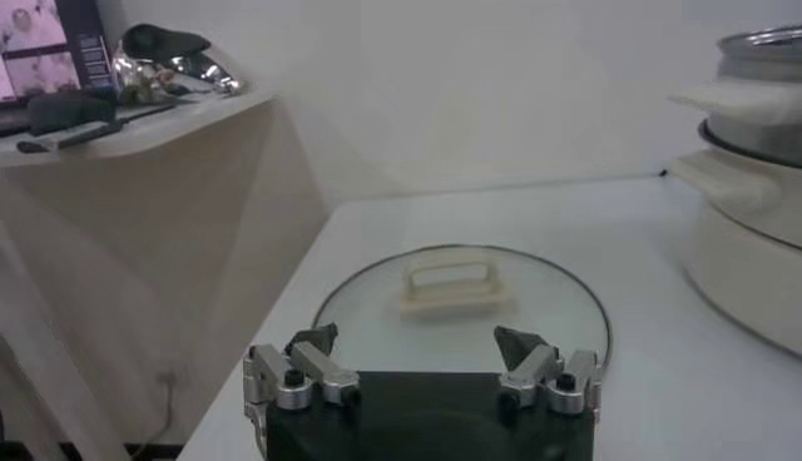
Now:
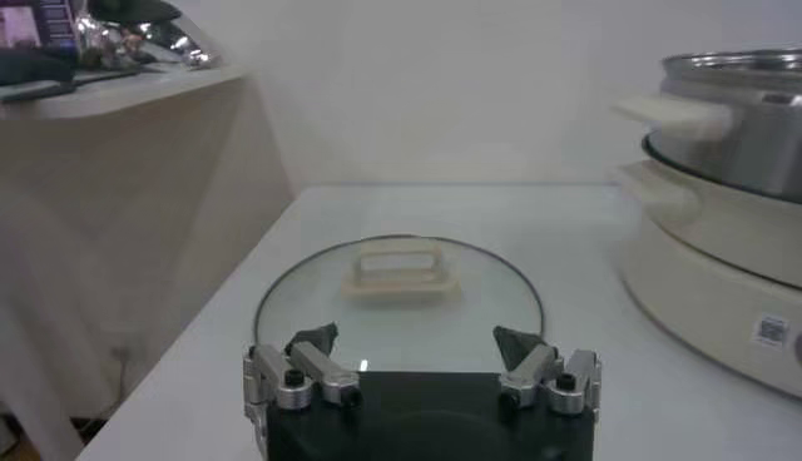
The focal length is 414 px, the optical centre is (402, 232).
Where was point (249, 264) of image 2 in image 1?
[295, 286]
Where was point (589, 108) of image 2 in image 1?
[626, 99]
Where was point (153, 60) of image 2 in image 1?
[186, 91]
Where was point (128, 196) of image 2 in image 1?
[167, 225]
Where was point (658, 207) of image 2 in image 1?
[730, 198]
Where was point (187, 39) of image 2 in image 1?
[216, 67]
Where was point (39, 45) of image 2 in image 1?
[79, 88]
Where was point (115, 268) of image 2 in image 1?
[158, 296]
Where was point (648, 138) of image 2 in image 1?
[706, 126]
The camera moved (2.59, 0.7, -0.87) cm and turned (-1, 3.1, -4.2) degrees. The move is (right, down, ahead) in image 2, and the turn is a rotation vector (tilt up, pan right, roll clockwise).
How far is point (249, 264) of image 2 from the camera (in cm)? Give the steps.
In image 1: (295, 286)
Lens distortion: small
Without the rotation = (295, 286) rotated by (1, -3.1, 4.2) degrees = (268, 271)
Shift in x = 268 - 249 = 19 px
Pixels from centre = 268 - 402 = -134 px
Depth = (focal length × move right - pixels from centre × move ahead) / shift = (414 × 2.59 - (-134) × (-0.87)) / 19 = (1072.26 - 116.58) / 19 = 955.68 / 19 = 50.3 cm
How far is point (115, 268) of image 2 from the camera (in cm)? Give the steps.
In image 1: (158, 296)
Lens distortion: small
Without the rotation = (158, 296) rotated by (1, -3.1, 4.2) degrees = (123, 271)
Shift in x = 123 - 115 = 8 px, too small to triangulate
Estimated depth ≈ 86.3 cm
